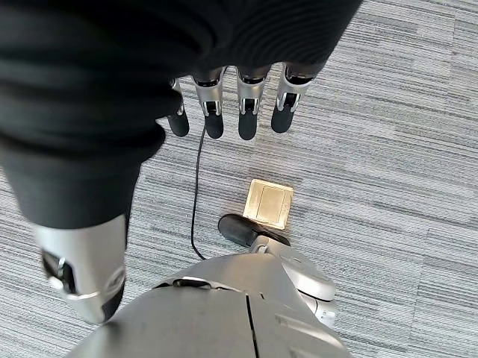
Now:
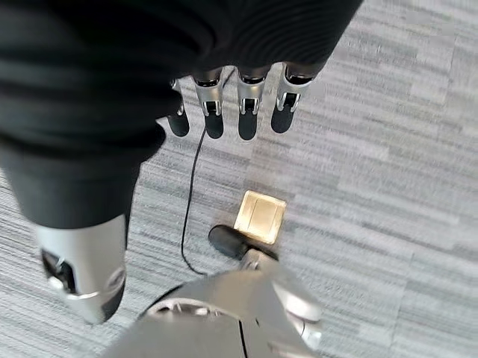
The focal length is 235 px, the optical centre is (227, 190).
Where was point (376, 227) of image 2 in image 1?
[388, 206]
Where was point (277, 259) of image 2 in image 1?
[288, 244]
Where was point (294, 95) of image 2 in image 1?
on the gripper
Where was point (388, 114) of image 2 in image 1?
[391, 91]
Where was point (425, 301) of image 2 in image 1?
[444, 278]
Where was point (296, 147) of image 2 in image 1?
[299, 131]
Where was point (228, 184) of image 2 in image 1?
[233, 174]
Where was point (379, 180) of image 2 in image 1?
[387, 158]
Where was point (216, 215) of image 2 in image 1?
[224, 205]
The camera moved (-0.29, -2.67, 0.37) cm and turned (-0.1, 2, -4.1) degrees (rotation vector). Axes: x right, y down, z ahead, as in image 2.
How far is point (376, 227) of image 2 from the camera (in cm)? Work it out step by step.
In image 1: (388, 206)
Lens distortion: small
With the camera's turn undone = (388, 206) rotated by (0.1, -2, 4.1) degrees = (375, 216)
Parallax in y = 216 − 227 = -11 px
Pixels from centre = 216 − 190 = 26 px
Depth = (focal length × move down − pixels from centre × move ahead) ÷ parallax = (235 × (-2.67) − 26 × 0.37) ÷ (-11) = (-627.45 − 9.62) ÷ (-11) = -637.07 ÷ (-11) = 57.9 cm
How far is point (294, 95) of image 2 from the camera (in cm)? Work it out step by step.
In image 1: it moves with the camera, so can't triangulate
Estimated depth ≈ 15.2 cm
